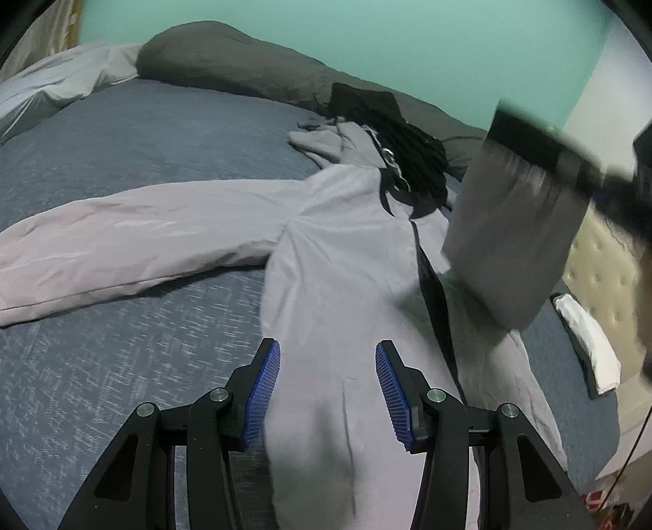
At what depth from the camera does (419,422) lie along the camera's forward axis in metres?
0.07

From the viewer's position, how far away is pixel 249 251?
10.26 inches

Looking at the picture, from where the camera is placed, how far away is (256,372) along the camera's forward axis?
0.09 metres

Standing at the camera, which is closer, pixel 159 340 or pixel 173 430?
pixel 173 430

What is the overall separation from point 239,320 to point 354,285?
0.14 metres

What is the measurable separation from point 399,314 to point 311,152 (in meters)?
0.38

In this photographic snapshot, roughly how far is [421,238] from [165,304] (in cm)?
42.8

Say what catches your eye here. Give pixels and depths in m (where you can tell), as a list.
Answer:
- bed [128, 157]: 0.311 m
- pale lilac jacket [326, 258]: 0.305 m
- dark grey pillow [240, 61]
- rumpled light sheet [52, 81]

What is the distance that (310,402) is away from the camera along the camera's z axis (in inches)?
7.68

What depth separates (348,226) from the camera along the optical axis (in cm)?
35.8

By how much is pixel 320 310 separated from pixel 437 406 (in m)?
0.20

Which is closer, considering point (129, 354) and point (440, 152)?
point (129, 354)

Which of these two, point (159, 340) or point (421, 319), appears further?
point (421, 319)

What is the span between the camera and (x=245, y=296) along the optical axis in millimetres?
251

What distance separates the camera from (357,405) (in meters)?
0.21

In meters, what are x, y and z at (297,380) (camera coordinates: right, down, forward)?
(-0.024, 0.097, 0.204)

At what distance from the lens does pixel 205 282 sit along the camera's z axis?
9.51 inches

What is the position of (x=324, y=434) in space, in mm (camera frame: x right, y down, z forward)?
(-1, 139, 181)
